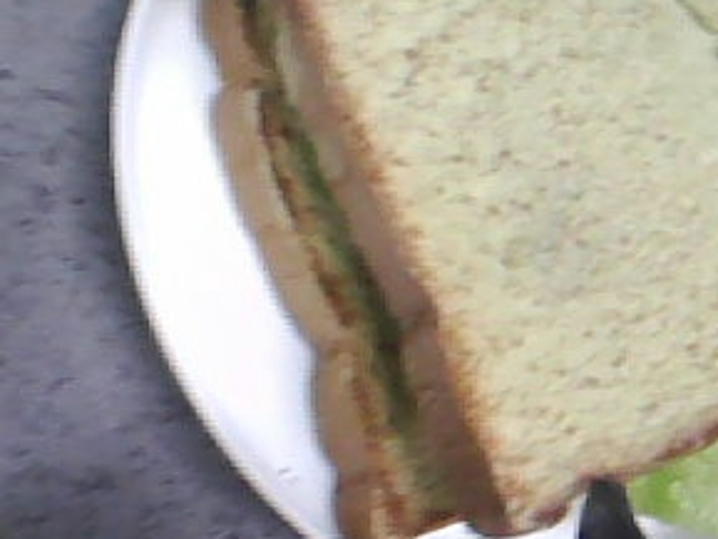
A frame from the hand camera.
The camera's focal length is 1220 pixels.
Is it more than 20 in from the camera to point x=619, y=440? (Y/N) N
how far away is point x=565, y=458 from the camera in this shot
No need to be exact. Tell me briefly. The distance between the lens and point x=565, y=458 is 8 in.
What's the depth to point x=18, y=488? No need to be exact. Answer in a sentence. Seen from the camera, point x=18, y=488 lies at a depth of 9 in.
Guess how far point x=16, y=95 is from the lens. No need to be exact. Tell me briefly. The picture puts point x=16, y=95 at a depth of 10 in.
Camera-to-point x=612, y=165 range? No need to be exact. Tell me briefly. The picture puts point x=612, y=165 at a depth of 9 in.
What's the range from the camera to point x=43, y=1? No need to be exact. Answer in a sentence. Seen from the camera, point x=43, y=1 lies at a depth of 10 in.
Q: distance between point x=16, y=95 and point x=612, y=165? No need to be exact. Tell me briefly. Point x=16, y=95 and point x=612, y=165 are 5 in apart.
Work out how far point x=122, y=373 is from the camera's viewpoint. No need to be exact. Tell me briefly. The camera is separated from point x=122, y=373 by 9 in.
